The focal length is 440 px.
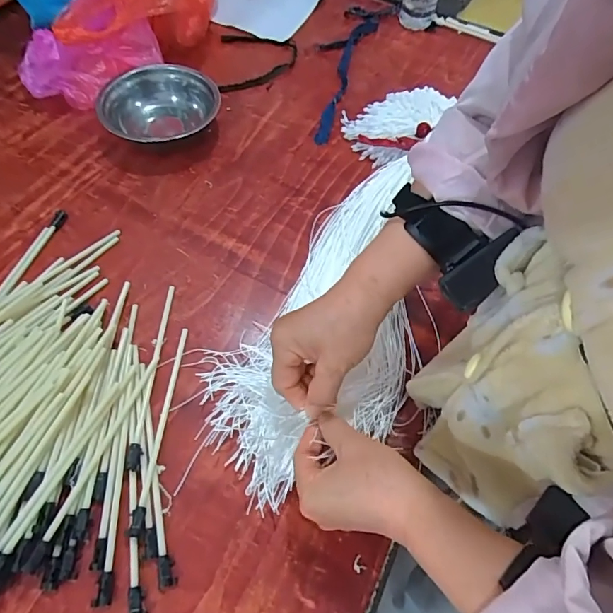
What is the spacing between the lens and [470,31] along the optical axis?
2.668 ft

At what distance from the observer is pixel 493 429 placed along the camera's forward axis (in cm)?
35.1

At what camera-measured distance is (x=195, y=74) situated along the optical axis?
0.642 m

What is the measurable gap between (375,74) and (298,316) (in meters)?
0.558

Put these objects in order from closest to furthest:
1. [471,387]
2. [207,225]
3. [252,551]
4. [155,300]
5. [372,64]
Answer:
[471,387] → [252,551] → [155,300] → [207,225] → [372,64]

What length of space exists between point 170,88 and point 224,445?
21.02 inches

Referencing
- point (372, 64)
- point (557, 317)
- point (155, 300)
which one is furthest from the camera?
point (372, 64)

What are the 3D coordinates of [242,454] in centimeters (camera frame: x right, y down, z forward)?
(-6.1, 13.9, 42.2)

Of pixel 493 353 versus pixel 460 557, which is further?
pixel 493 353

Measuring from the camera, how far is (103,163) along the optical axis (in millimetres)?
607

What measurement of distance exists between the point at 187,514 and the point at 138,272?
27.5 centimetres

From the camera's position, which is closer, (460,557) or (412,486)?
(460,557)

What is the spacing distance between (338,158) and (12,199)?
17.47 inches

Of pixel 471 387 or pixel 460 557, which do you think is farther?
pixel 471 387

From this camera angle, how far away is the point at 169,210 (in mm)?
567

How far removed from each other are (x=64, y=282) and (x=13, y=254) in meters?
0.090

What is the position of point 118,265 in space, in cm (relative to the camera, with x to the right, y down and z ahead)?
(-22.6, -4.9, 52.4)

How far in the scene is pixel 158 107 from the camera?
2.152 ft

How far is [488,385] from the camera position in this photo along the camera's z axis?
0.318 meters

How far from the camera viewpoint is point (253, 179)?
1.984 feet

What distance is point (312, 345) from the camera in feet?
1.158

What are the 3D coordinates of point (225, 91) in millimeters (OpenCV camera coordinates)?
(-130, -344, 692)

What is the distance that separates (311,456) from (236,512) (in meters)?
0.101
